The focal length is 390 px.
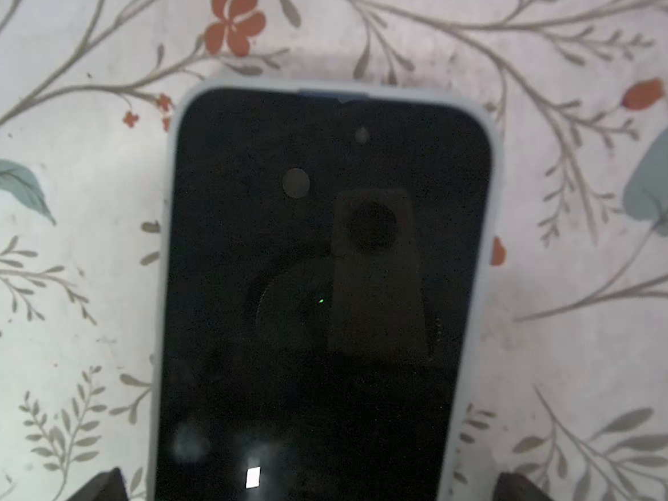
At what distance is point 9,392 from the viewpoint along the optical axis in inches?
4.20

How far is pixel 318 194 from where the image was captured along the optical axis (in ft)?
0.284

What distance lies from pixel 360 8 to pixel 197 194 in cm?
5.6

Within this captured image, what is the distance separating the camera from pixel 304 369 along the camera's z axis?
90 mm

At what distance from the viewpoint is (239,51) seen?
0.319 feet

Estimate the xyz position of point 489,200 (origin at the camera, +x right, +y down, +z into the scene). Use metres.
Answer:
(0.032, -0.010, 0.083)

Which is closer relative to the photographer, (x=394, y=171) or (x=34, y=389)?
(x=394, y=171)

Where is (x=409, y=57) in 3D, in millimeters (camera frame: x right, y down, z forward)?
(17, -42, 94)

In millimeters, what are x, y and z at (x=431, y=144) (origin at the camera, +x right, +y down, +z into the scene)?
(20, -20, 83)

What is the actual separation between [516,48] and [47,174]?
4.81 inches

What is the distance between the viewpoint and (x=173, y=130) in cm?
8.9

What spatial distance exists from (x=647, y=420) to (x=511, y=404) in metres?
0.031

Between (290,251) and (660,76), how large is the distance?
88 millimetres

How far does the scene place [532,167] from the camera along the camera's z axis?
0.093 metres

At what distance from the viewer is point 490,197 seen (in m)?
0.083

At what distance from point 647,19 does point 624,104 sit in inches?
0.66

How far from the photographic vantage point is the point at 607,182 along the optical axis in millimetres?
92

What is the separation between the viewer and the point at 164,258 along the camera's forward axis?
0.092 meters

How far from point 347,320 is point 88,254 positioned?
0.243 ft
